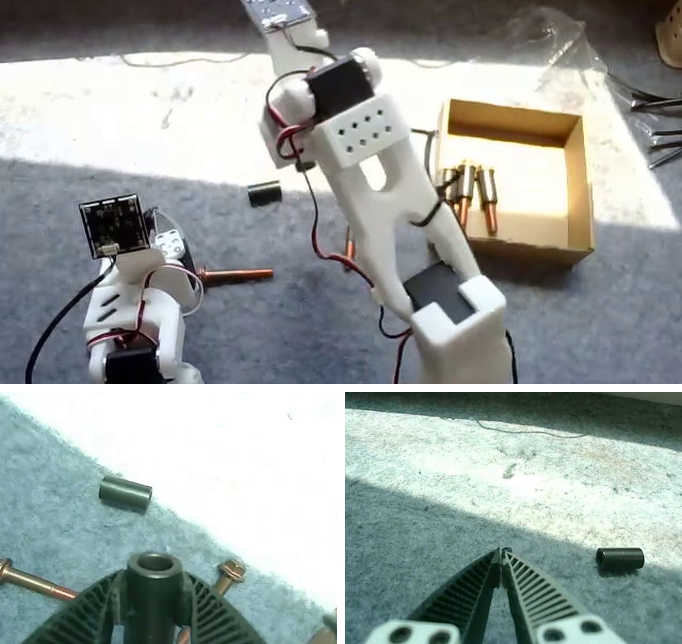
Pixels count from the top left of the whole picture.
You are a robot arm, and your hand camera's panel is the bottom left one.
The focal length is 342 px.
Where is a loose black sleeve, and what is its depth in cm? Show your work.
Position in the image: (126, 494)
Edges: (99, 487), (150, 502)
Size in the image = sqrt((150 - 99)^2 + (502 - 487)^2) = 53 px
Actual size ≈ 3.6 cm
Depth = focal length * actual size / size in the image = 342 * 3.6 / 53 = 23.2 cm
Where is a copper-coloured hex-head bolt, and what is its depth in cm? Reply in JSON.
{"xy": [230, 572], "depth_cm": 24.0}
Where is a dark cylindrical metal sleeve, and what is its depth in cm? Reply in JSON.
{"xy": [151, 612], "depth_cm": 11.2}
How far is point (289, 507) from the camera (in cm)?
24.3
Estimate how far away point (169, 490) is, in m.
0.25
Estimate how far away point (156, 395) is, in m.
0.24
